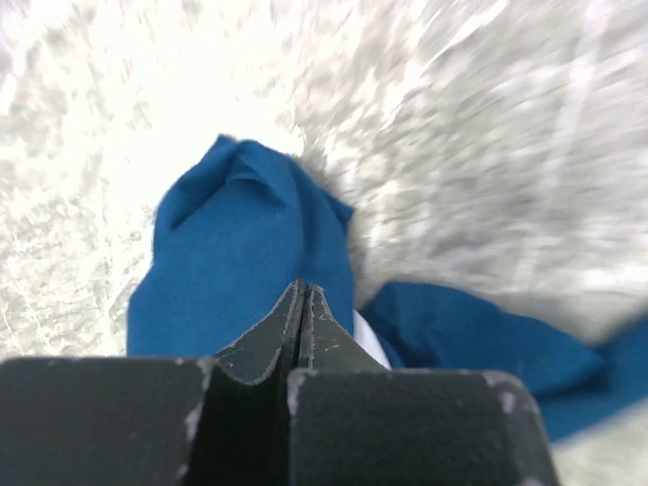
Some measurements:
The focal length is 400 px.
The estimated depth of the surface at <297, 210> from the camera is 22.1 cm.
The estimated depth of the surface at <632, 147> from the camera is 24.9 cm.
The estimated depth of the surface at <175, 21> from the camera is 25.2 cm.
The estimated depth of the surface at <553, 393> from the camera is 23.9 cm.
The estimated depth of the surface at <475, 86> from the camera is 24.8 cm.
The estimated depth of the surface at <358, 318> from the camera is 25.2 cm.
